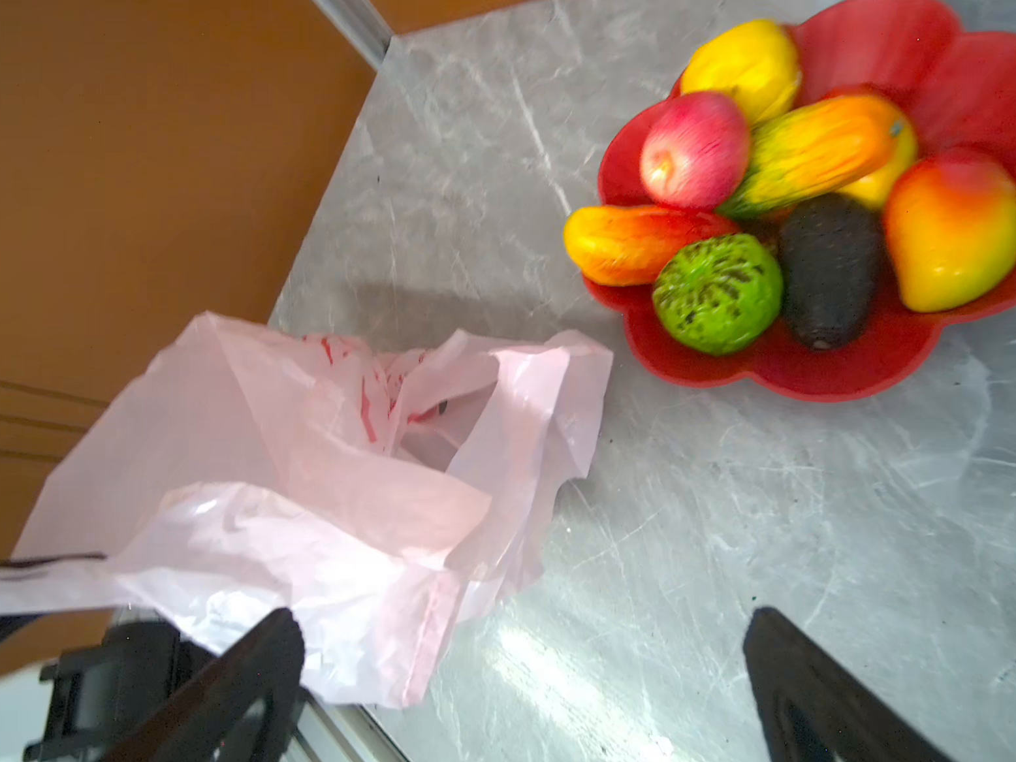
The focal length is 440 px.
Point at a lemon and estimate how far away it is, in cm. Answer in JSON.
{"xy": [746, 63], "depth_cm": 26.4}
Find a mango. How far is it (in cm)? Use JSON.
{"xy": [955, 213], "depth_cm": 20.8}
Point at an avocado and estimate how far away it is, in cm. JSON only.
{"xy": [833, 232], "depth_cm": 24.4}
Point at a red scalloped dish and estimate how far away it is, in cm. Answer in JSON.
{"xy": [990, 91], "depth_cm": 23.7}
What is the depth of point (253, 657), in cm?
7.6
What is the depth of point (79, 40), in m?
0.474
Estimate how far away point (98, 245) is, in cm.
52.2
